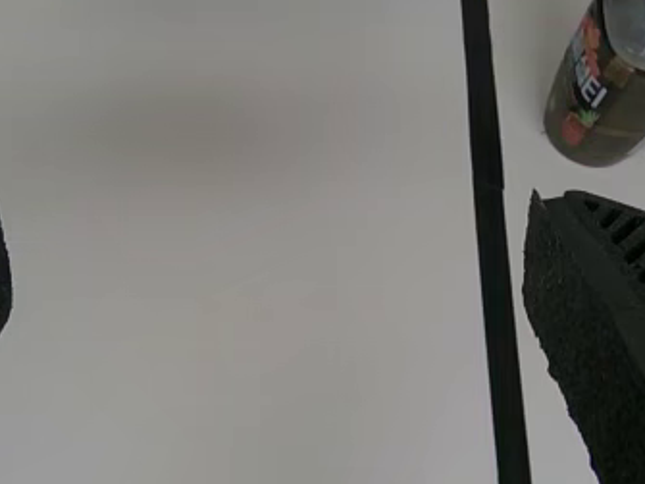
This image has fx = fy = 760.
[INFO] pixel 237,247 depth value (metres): 0.458
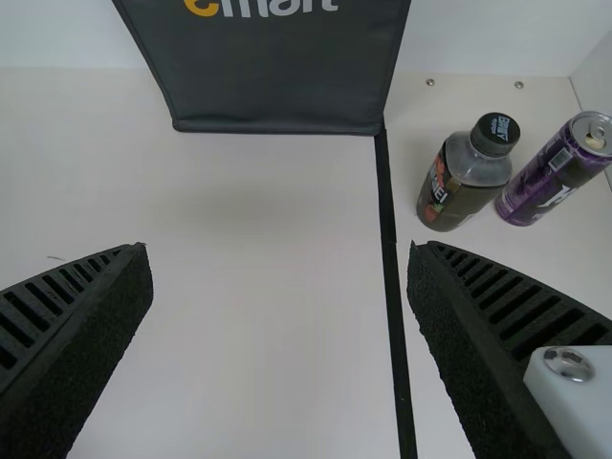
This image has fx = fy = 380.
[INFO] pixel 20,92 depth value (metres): 0.570
